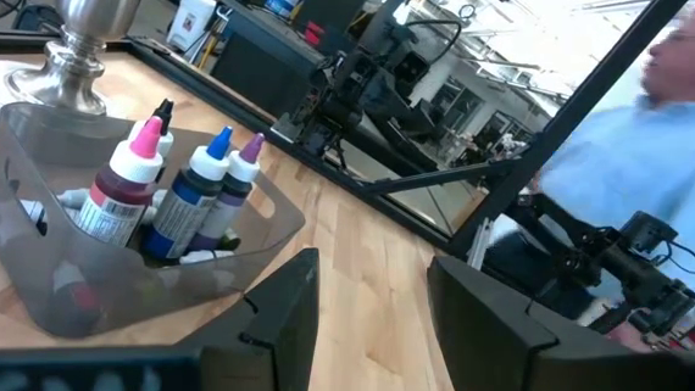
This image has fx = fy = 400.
Comparing the spot at pixel (74,138) and the food coloring bottles near (185,195), the smaller distance from the camera belongs to the food coloring bottles near (185,195).
Out of the spot at pixel (399,267) and the spot at pixel (72,133), the one further from the camera is the spot at pixel (399,267).
Of the two, the spot at pixel (394,362) and the spot at pixel (171,362), the farther is the spot at pixel (394,362).
The vector from the spot at pixel (74,138) to the food coloring bottles near (185,195) has a length of 12 cm.
In this photo, of the spot at pixel (201,109) and the spot at pixel (481,351), the one closer to the camera is the spot at pixel (481,351).
The real-world distance between the spot at pixel (201,109) and the spot at pixel (481,351) is approximately 54 cm.
